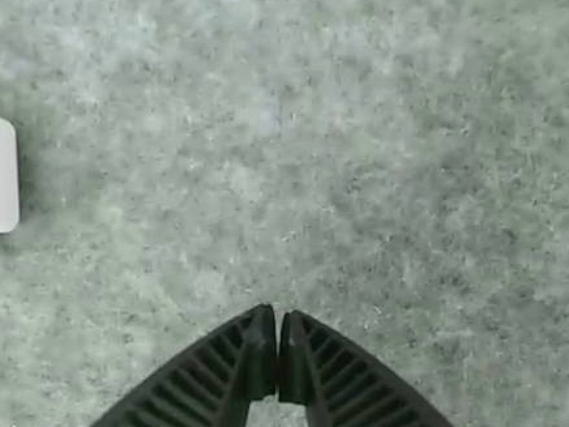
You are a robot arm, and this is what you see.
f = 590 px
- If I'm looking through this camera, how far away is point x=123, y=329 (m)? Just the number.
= 0.159
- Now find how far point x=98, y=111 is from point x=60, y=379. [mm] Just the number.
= 72
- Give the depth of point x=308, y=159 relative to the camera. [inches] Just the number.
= 6.3
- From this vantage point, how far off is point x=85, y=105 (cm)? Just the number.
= 16.3
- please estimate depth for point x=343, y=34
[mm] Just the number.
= 162
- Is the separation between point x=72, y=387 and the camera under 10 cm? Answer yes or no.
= No
